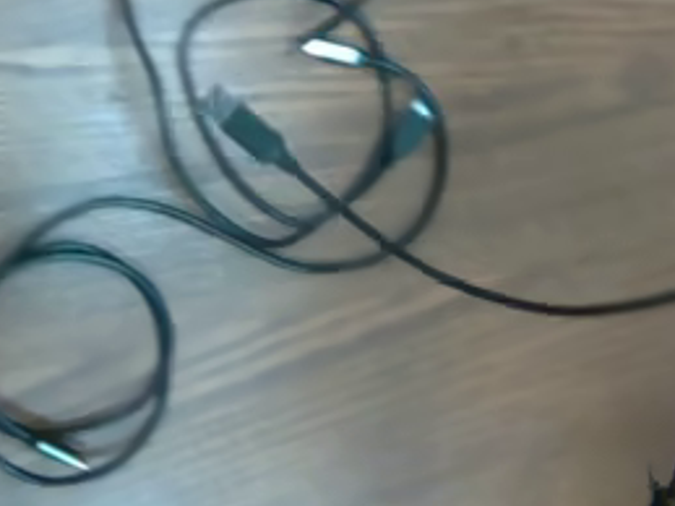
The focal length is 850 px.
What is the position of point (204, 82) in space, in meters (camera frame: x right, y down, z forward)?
(-0.073, -0.093, 0.453)

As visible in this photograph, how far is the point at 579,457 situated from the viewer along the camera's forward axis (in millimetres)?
546

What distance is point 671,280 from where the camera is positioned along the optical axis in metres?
0.563

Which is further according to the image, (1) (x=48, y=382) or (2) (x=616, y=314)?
(2) (x=616, y=314)

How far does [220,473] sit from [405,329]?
133mm

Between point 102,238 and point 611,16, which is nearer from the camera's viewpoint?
point 102,238

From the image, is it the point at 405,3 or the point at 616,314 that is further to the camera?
the point at 616,314

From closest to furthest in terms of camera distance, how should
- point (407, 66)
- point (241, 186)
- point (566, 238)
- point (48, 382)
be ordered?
1. point (48, 382)
2. point (241, 186)
3. point (407, 66)
4. point (566, 238)

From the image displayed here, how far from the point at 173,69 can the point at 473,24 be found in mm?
182

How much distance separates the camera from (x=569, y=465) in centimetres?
54.4

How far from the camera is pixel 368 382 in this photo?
495 mm

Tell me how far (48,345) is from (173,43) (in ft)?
0.569

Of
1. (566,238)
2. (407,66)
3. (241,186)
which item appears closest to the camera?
(241,186)

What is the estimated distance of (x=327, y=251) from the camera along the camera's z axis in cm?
48.2

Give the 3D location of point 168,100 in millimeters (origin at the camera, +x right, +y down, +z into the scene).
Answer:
(-91, -82, 447)

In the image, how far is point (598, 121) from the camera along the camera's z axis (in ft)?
1.767

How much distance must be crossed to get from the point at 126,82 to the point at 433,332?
0.745 feet

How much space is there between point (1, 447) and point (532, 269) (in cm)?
32.0

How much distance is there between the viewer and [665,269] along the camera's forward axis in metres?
0.561

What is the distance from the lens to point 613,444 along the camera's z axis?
21.82 inches

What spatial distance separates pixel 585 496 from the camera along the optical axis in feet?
1.800

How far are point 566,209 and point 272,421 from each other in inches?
8.71

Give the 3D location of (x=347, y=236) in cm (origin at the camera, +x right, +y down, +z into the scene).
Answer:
(0.5, -1.0, 48.6)
